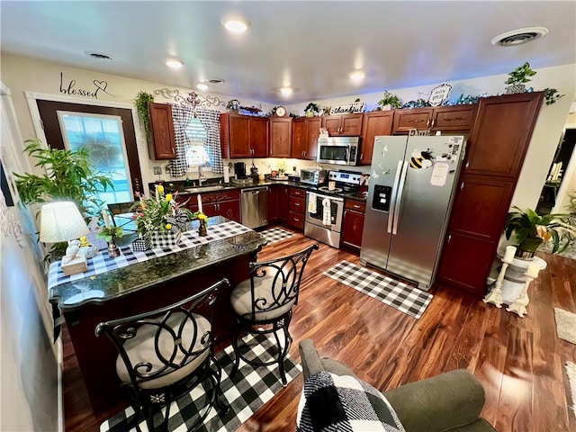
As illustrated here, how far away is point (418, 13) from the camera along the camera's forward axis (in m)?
1.46

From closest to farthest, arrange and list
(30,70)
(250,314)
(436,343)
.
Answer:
(250,314) < (436,343) < (30,70)

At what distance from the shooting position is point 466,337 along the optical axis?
2117mm

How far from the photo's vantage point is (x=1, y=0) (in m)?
1.38

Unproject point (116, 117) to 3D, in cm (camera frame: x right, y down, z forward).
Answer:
(-238, -137, 314)

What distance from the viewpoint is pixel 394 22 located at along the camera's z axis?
1.56m

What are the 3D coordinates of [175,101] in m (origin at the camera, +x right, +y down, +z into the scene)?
(-1.79, -1.84, 3.62)

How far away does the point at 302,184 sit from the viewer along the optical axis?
4.38m

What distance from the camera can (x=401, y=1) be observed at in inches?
52.6

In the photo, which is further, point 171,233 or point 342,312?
point 342,312

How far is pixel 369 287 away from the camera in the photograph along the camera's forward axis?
9.29 feet

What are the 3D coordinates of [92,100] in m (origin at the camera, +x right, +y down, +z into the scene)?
(-2.53, -1.50, 2.93)

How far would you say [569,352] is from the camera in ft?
6.50

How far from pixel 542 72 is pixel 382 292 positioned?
113 inches

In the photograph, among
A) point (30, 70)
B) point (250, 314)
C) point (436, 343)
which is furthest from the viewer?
point (30, 70)

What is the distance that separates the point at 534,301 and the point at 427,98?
9.26ft

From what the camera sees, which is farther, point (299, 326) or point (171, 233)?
point (299, 326)

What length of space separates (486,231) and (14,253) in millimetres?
3959

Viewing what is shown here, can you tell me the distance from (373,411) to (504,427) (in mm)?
1524

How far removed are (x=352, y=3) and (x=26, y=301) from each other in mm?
2607

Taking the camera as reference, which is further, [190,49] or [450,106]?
[450,106]

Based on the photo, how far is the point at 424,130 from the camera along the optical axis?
2.88m

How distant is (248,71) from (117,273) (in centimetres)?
255
